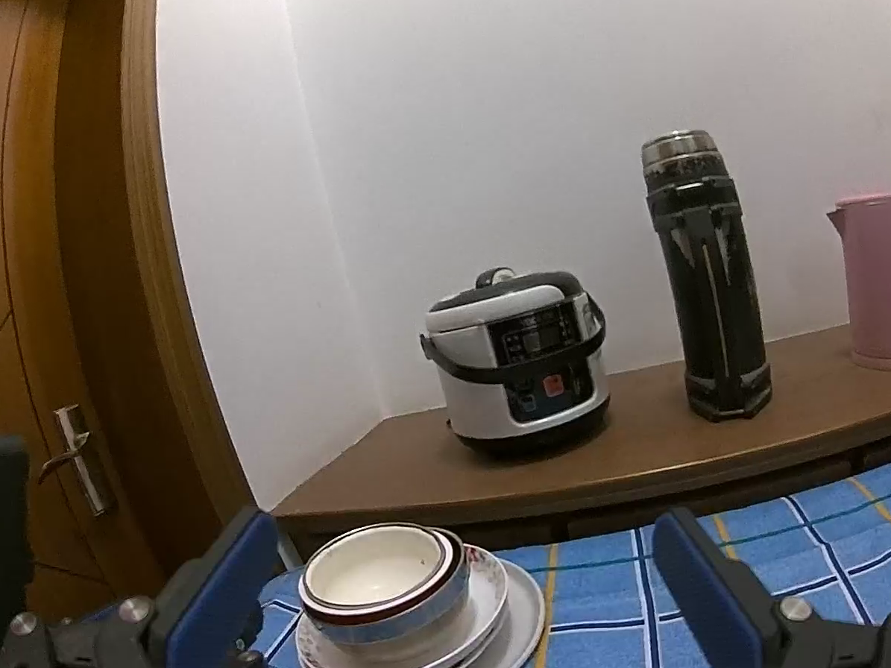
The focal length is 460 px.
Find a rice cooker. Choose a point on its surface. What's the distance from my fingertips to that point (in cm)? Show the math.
Where the fingertips would meet: at (465, 507), depth ≈ 12.9 cm
Rice cooker: at (511, 345), depth ≈ 48.9 cm
Ahead = object depth − fingertip depth = 48.9 − 12.9 = 36.0 cm
Right of the fingertips ≈ 5.2 cm
Down from the fingertips ≈ -7.5 cm
Straight-line distance = √(ahead² + right² + down²) = √(36.0² + 5.2² + (-7.5)²) = 37.1 cm
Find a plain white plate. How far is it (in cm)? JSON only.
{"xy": [519, 634], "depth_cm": 30.9}
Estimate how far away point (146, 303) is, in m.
0.424
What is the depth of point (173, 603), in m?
0.068
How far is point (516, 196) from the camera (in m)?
0.754
